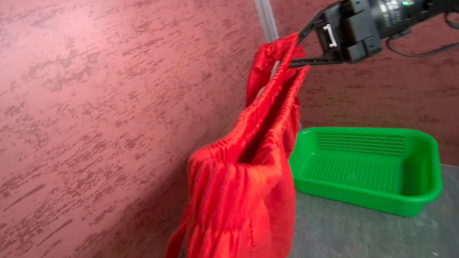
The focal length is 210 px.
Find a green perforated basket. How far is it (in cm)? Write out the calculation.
Location: (368, 167)
Endpoints: (364, 206), (367, 128)
Size in pixels = √((367 - 364)² + (206 - 128)²) = 78 px
Actual size ≈ 24.7 cm
Distance from the camera = focal length · actual size / size in pixels = 210 · 24.7 / 78 = 66.5 cm
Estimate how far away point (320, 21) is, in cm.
25.6
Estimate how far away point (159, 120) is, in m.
0.53
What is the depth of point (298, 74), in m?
0.28
